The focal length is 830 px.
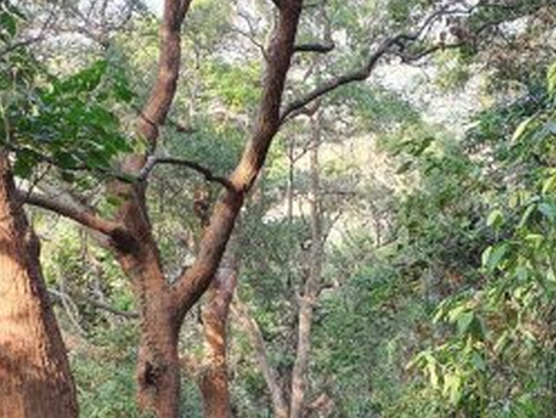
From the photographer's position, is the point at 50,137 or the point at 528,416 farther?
the point at 50,137

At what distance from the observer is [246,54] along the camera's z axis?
1871 centimetres

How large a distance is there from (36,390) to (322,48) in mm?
4549

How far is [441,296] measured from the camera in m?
8.30

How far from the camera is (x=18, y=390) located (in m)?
4.10

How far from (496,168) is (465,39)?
1.96 metres

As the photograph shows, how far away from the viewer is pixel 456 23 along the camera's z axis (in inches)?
352

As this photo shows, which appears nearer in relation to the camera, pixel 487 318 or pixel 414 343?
pixel 487 318

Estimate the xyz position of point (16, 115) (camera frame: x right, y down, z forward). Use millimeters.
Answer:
(-1665, -585, 5364)

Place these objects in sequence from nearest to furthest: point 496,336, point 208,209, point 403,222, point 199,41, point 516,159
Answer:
point 496,336 < point 516,159 < point 403,222 < point 208,209 < point 199,41

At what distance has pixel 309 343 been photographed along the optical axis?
70.2 ft

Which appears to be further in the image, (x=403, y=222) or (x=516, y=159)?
(x=403, y=222)

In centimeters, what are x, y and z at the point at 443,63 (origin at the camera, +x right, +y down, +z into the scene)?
(256, -221, 1335)

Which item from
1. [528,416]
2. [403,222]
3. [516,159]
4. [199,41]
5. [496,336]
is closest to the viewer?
[528,416]

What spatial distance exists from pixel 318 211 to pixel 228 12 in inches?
200

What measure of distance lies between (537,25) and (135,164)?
16.4 ft

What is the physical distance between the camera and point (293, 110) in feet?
28.6

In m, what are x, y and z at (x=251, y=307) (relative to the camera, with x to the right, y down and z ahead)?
(-0.72, 2.67, 22.22)

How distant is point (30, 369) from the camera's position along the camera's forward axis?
4126 millimetres

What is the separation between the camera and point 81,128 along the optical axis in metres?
5.55

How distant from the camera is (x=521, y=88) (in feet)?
28.4

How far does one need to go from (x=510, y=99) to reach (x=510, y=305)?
208 inches

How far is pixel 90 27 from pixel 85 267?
6947 millimetres
